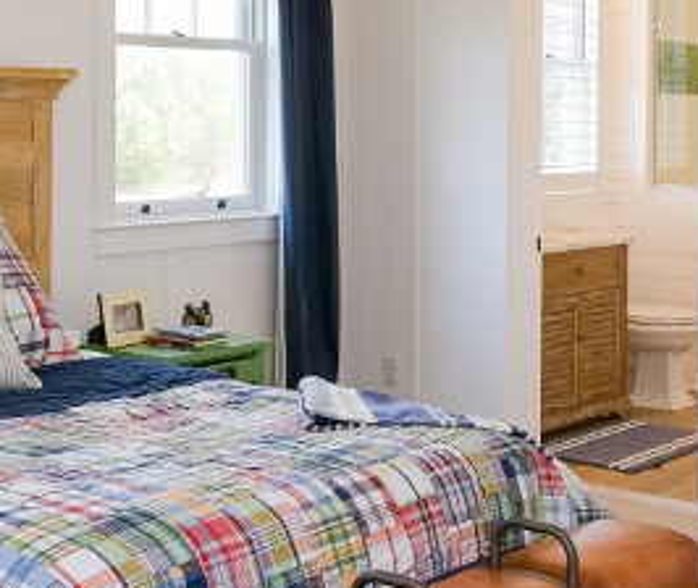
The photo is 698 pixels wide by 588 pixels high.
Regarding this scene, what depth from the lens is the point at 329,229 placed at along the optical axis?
18.4 ft

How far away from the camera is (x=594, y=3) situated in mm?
7397

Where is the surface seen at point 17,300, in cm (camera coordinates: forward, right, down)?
(402, -85, 2)

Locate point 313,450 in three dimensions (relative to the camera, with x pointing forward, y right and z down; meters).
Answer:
(3.23, -0.07, 0.31)

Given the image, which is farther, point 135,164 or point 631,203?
point 631,203

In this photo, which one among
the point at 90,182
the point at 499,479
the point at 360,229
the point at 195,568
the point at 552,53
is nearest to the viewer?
the point at 195,568

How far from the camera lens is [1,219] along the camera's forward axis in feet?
14.3

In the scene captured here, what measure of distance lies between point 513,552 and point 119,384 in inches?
42.3

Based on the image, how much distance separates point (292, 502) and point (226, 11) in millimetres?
2983

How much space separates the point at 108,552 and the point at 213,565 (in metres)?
0.20

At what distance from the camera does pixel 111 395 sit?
3.76 m

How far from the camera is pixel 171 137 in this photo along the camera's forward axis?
5.34 meters

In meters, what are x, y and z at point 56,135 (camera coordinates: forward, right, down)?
(4.77, -0.89, -0.48)

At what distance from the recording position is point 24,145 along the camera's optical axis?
4.57m

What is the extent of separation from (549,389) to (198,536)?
3753 millimetres

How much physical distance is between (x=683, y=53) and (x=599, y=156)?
2.00 ft

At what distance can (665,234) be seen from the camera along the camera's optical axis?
7449 mm

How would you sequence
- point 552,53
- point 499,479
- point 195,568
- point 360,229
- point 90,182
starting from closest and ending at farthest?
point 195,568 < point 499,479 < point 90,182 < point 360,229 < point 552,53

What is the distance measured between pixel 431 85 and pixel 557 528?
289 centimetres

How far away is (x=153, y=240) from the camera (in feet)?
16.8

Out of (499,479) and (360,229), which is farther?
(360,229)

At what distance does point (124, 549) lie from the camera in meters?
2.58

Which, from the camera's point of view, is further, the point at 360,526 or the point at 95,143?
the point at 95,143
